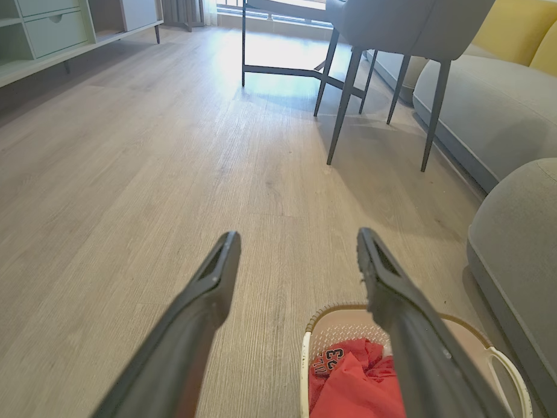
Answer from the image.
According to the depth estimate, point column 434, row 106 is 40.2 in from the camera.
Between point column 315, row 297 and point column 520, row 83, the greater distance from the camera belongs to point column 520, row 83.
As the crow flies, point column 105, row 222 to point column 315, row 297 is 22.8 in.
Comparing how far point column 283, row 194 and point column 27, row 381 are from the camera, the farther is point column 283, row 194.
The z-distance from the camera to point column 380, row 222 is 33.9 in.
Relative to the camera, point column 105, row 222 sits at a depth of 32.0 in.
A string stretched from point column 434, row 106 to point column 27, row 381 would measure 51.0 in.
